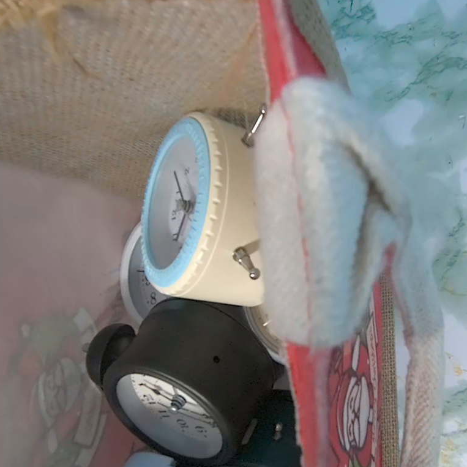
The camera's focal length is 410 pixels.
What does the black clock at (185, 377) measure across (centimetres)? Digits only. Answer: 8.8
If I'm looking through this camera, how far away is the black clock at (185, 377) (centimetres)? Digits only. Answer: 20.9
